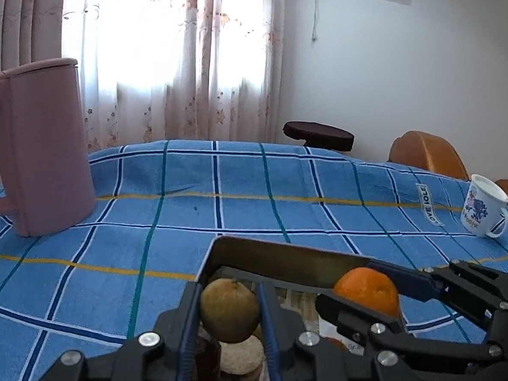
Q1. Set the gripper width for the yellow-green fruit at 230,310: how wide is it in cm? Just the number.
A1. 2.7

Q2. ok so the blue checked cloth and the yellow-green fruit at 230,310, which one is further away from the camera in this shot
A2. blue checked cloth

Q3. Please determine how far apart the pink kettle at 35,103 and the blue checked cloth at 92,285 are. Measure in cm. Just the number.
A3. 21.0

